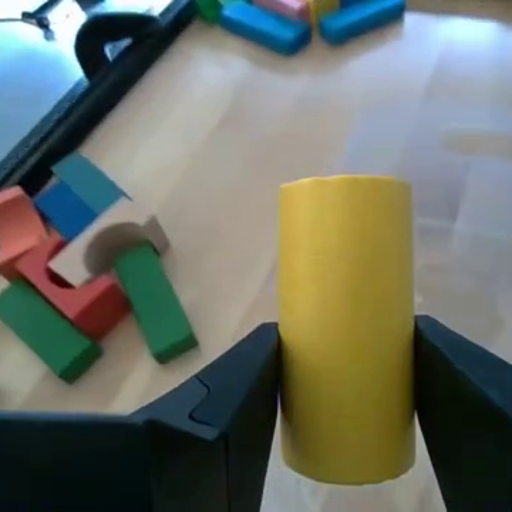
Suppose the image is rotated so its right edge becomes the top edge. Would the red block at (91, 305) be below or above the yellow block at (344, 243)?
Below
If a depth cutoff kept only the closer of the red block at (91, 305) and the yellow block at (344, 243), would the red block at (91, 305) be cut out?
Yes
Would the red block at (91, 305) need a longer hook than the yellow block at (344, 243) to pull it in to the camera?
Yes
Suppose the robot is aiming for the red block at (91, 305) but is positioned above the yellow block at (344, 243) by mistake. To fix this, should it move left or right?
Left
